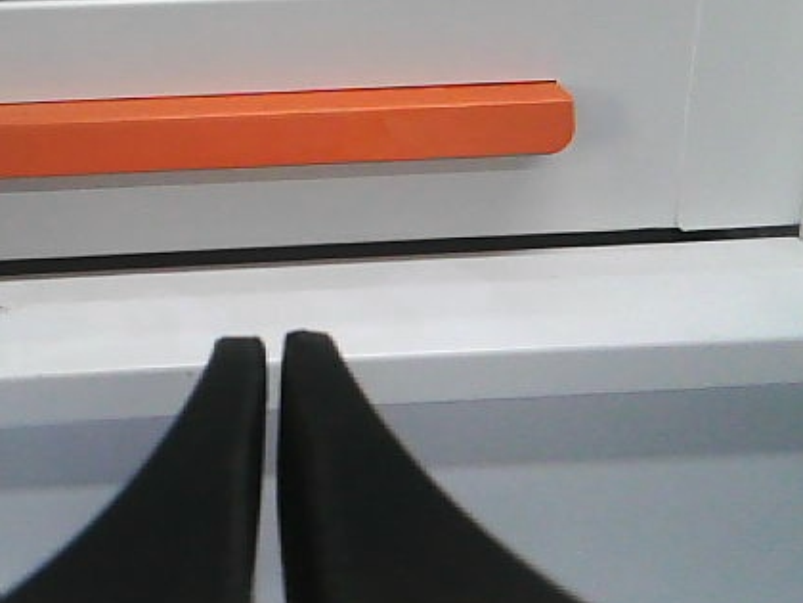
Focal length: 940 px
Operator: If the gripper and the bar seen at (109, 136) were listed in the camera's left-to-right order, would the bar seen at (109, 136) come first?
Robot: yes
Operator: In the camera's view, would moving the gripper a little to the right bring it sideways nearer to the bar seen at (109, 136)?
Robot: no
